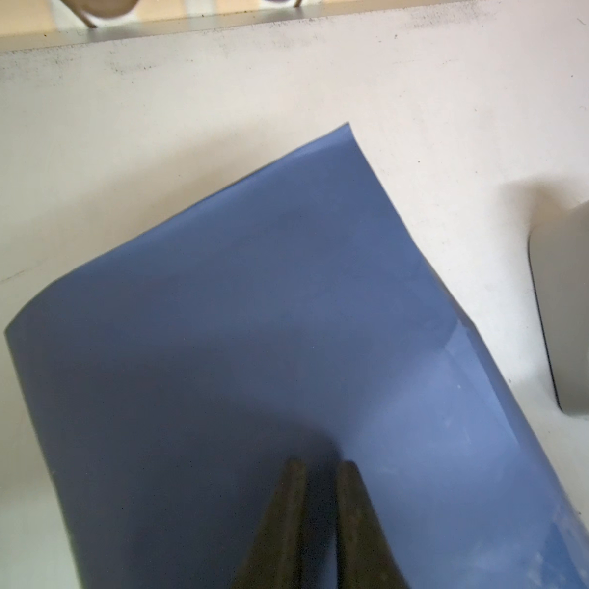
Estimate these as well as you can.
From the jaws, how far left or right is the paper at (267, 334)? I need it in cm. left by 1.8
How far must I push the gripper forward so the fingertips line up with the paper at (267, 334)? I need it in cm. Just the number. 2.6
